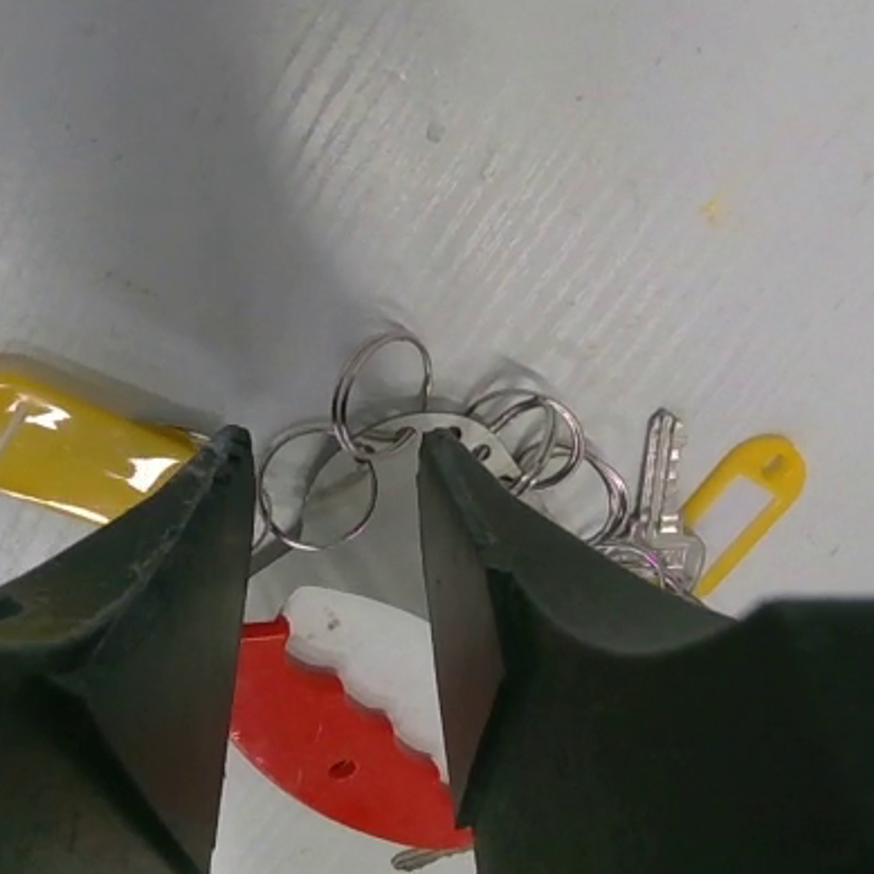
Q1. Suppose the yellow tag located at [769, 459] gets packed so it sits right over the yellow key located at [14, 430]. In the photo, does the yellow tag located at [769, 459] move right or left? Format: JSON
A1. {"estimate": "left"}

Q2. Would nudging the yellow key located at [14, 430] rightward in the camera's view give it more room from the yellow tag located at [769, 459]? Format: JSON
A2. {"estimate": "no"}

